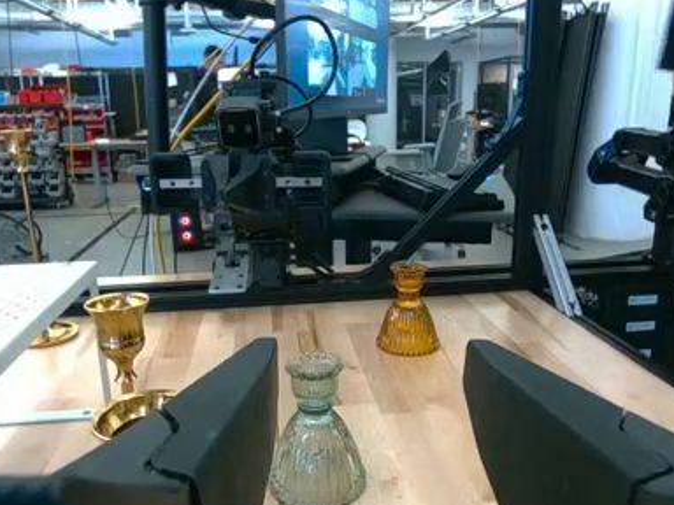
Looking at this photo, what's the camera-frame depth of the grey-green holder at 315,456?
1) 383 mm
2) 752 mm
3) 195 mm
1
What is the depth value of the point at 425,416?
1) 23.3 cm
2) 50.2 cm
2
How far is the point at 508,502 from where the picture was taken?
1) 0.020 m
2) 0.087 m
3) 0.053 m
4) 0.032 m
2
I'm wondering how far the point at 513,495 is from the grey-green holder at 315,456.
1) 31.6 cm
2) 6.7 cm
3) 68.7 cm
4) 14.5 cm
1
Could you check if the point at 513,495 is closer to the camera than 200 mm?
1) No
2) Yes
2
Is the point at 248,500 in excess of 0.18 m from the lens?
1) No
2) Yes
1
